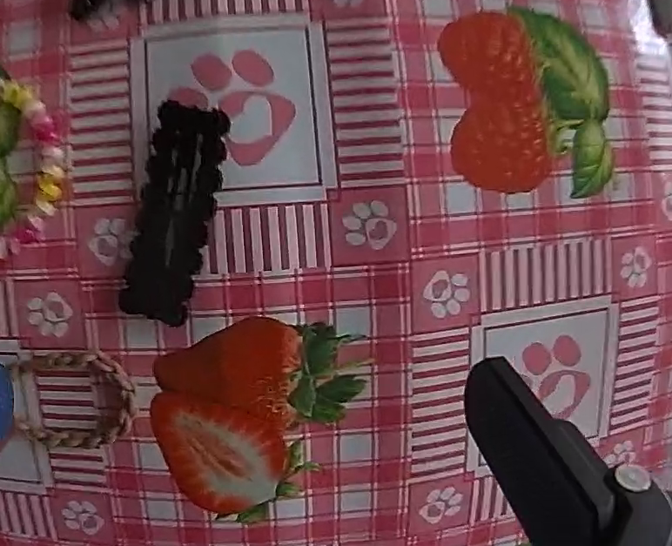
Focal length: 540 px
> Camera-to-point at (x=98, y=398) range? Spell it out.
Twenty centimetres
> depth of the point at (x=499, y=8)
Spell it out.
Twenty centimetres
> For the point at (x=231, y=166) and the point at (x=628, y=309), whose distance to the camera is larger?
The point at (x=628, y=309)
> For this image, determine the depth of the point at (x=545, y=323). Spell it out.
Twenty-two centimetres
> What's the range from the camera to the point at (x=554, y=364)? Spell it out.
Twenty-two centimetres
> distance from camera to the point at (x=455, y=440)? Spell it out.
Twenty-two centimetres
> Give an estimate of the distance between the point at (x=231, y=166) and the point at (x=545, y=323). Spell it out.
Fourteen centimetres
